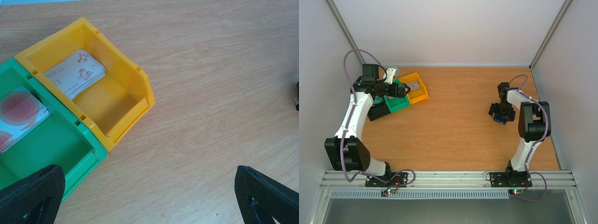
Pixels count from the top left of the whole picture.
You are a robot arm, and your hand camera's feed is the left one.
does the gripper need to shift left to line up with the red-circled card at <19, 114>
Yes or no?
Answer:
Yes
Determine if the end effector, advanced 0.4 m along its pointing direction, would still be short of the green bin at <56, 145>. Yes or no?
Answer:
No
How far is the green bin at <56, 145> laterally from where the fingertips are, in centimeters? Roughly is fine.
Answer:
I'd say 15 cm to the left.
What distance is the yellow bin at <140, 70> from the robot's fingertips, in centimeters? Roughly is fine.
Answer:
I estimate 21 cm.
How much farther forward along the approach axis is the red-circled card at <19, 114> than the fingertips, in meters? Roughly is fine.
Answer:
0.16 m along the approach axis.
